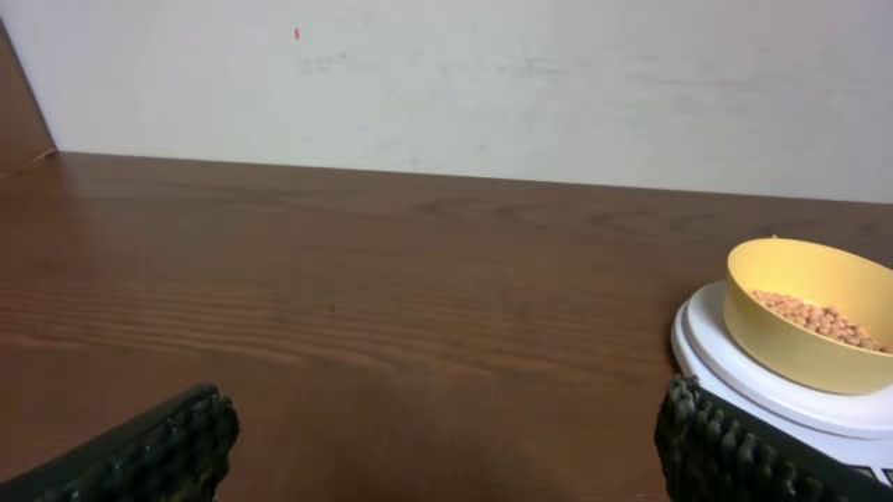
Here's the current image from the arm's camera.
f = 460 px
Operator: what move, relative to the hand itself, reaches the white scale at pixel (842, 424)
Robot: 22 cm to the right; 13 cm down; 12 cm forward
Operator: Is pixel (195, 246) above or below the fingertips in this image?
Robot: above
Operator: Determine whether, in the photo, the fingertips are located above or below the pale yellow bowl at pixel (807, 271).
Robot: below
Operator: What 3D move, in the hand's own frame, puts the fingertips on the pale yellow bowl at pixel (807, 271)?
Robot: 26 cm to the right; 9 cm down; 22 cm forward
